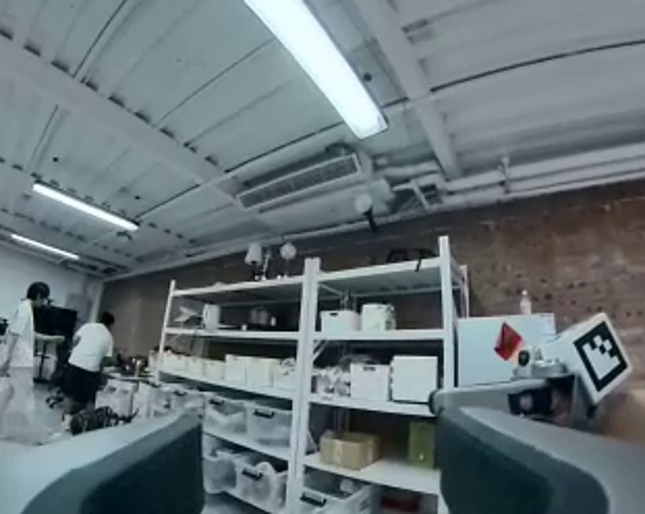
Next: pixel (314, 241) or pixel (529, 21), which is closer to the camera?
pixel (529, 21)
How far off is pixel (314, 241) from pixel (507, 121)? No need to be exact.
about 2.1 metres
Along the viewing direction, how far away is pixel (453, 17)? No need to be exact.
about 1.4 metres
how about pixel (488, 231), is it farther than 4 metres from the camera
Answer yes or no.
no
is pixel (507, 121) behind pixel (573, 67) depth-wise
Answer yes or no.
yes
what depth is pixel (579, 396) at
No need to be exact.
about 0.2 metres
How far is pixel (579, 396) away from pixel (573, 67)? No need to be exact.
about 2.2 metres
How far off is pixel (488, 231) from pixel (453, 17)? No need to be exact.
about 1.6 metres
